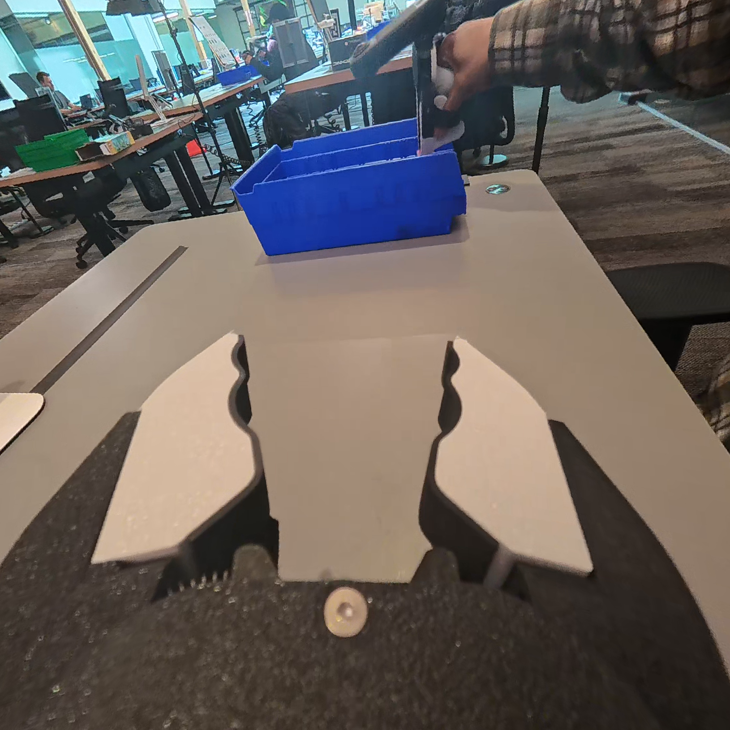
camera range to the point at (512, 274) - 394 millimeters
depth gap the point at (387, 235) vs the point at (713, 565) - 306 millimeters
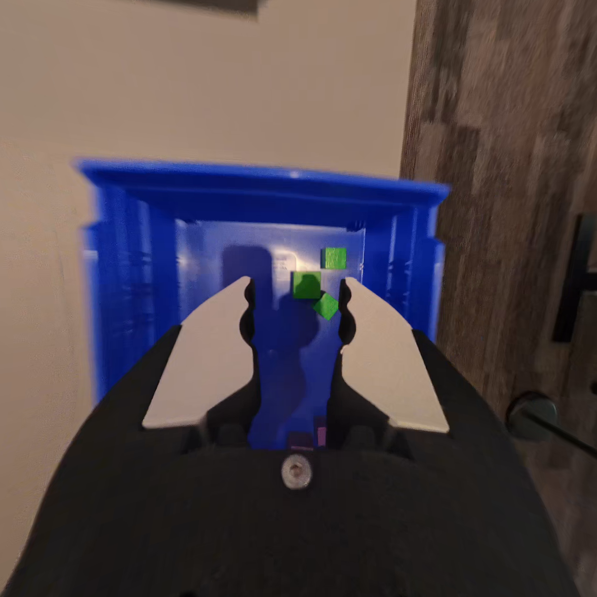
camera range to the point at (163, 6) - 209 millimeters
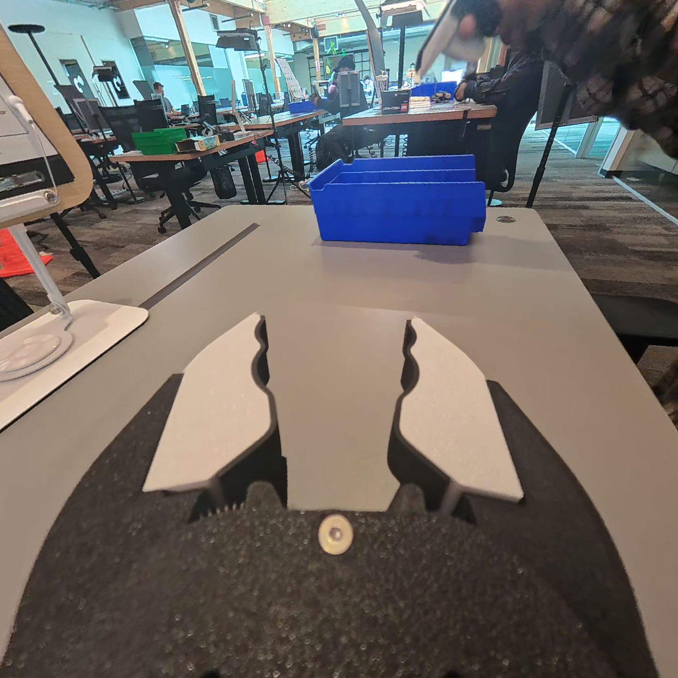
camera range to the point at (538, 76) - 1363 millimeters
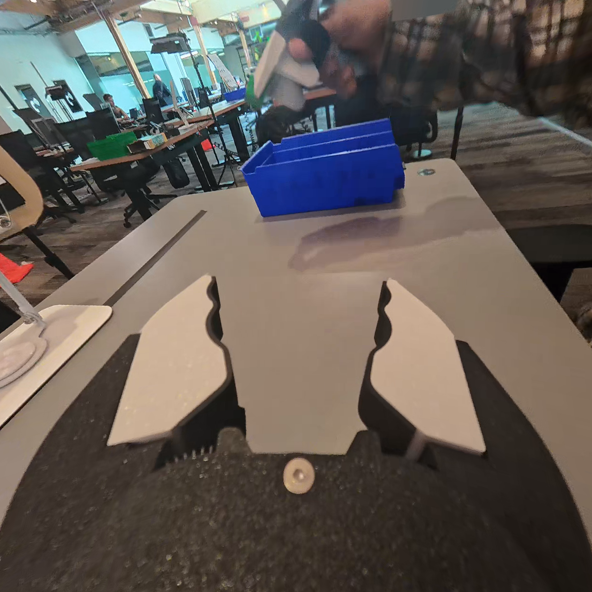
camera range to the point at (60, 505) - 49 millimeters
